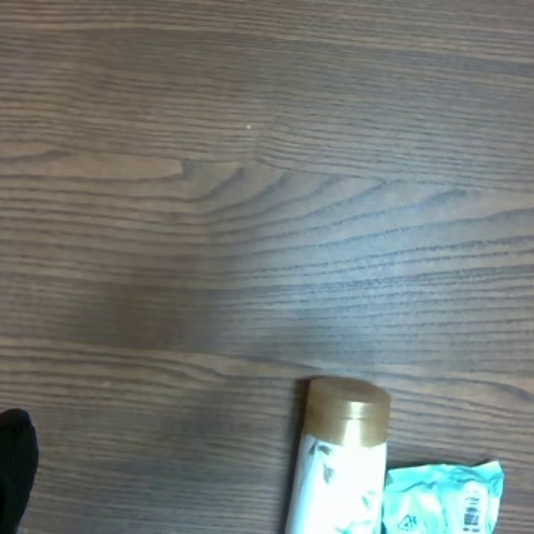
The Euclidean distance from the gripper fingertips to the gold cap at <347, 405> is 174 mm.
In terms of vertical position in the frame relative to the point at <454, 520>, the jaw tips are further up.
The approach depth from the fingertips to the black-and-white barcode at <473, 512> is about 122 mm.
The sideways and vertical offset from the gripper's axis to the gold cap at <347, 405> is 36 mm right and 109 mm down.
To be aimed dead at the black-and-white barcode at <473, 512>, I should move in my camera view down.
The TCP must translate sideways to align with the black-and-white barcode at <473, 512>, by 115 mm right.
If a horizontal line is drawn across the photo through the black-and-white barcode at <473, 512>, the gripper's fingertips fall above it.
